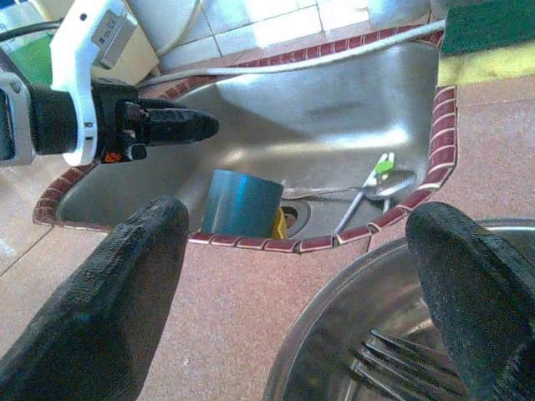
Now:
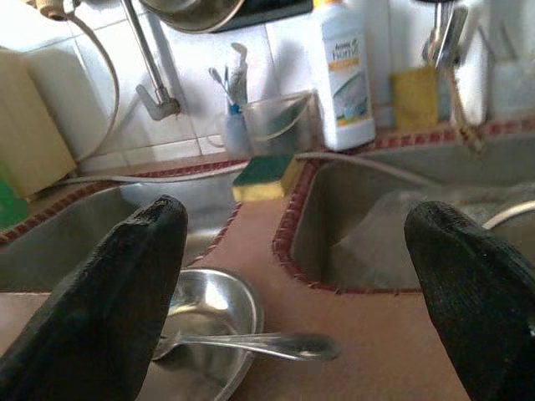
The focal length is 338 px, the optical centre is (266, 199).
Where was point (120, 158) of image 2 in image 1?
[211, 45]
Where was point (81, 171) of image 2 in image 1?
[164, 67]
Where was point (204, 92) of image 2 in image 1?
out of view
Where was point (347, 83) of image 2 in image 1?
out of view
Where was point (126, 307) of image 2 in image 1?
on the gripper
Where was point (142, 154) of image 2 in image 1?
[239, 36]
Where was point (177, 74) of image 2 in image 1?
out of view
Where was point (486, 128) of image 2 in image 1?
out of view
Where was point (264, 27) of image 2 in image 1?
out of view
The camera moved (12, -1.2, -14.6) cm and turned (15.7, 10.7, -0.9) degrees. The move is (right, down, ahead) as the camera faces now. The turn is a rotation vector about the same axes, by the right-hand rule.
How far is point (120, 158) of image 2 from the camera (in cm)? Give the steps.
Match in image 1: (211, 45)
Lens distortion: small
Corrected for the turn = (211, 45) rotated by (-15.7, -10.7, 0.9) degrees = (152, 141)
Disparity in x = 152 - 120 = 32 px
Pixels from centre = 152 - 266 = -114 px
Depth = (focal length × move right - pixels from centre × move ahead) / disparity = (338 × 12 - (-114) × (-14.6)) / 32 = (4056 - 1664.4) / 32 = 2391.6 / 32 = 74.7 cm
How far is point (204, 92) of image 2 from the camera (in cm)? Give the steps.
Match in image 1: out of view, so can't triangulate
Estimated depth ≈ 62.5 cm
